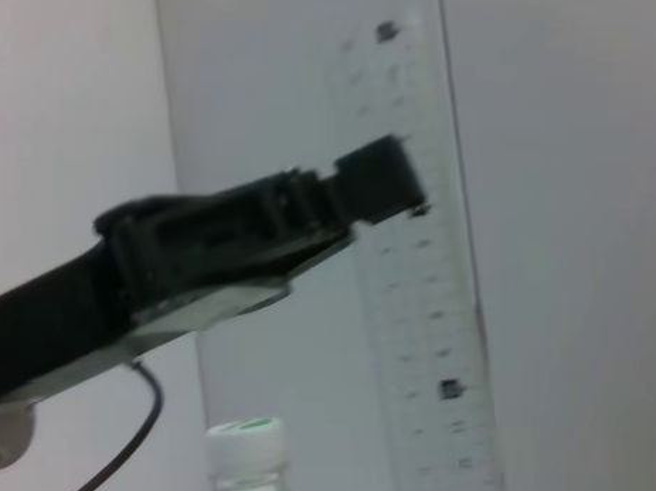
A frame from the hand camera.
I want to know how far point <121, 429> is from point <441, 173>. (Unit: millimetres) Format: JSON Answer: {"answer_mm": 430}
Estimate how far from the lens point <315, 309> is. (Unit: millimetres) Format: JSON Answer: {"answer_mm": 715}
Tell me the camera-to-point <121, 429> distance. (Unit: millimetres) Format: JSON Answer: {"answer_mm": 828}
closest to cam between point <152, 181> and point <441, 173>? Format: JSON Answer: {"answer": "point <441, 173>"}
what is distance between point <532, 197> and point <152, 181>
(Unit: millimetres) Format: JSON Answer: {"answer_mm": 459}
